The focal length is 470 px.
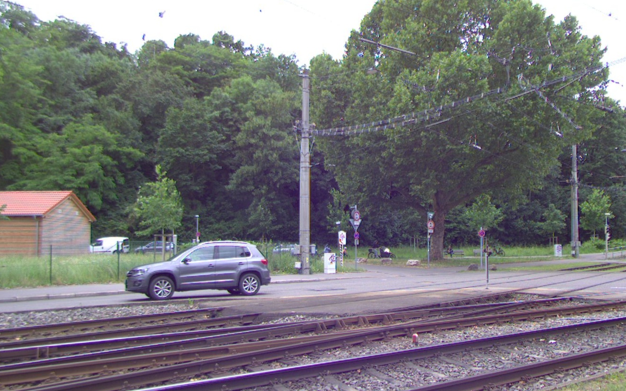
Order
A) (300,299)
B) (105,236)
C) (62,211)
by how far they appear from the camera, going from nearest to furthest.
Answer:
(300,299) → (62,211) → (105,236)

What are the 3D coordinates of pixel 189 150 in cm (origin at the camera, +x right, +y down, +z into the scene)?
(-1319, -453, 5128)

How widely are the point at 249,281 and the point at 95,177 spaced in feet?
138

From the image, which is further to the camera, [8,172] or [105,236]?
[8,172]

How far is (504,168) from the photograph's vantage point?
35.0 metres

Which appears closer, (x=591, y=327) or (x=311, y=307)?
(x=591, y=327)

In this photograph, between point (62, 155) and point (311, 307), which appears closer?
point (311, 307)

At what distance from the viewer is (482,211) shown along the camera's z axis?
5151 centimetres

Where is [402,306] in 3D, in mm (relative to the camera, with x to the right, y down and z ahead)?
(2126, 2535, 10770)

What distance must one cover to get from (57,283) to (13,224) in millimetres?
15976

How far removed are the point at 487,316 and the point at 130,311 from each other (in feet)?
26.5

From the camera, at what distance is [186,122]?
2049 inches

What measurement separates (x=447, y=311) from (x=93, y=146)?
47.9m

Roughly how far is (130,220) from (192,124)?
12229 millimetres

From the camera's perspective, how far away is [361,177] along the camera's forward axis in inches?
1473

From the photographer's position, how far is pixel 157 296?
13633mm

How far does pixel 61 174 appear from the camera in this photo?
49.2m

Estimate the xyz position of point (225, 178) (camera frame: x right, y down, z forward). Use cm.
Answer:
(-1039, -191, 5668)

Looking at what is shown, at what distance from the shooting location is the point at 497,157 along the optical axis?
121 feet

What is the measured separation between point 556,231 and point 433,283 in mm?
49634

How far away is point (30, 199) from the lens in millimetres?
32707

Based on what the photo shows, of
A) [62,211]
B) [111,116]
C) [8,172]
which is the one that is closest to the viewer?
[62,211]

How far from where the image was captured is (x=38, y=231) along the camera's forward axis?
31.3 m
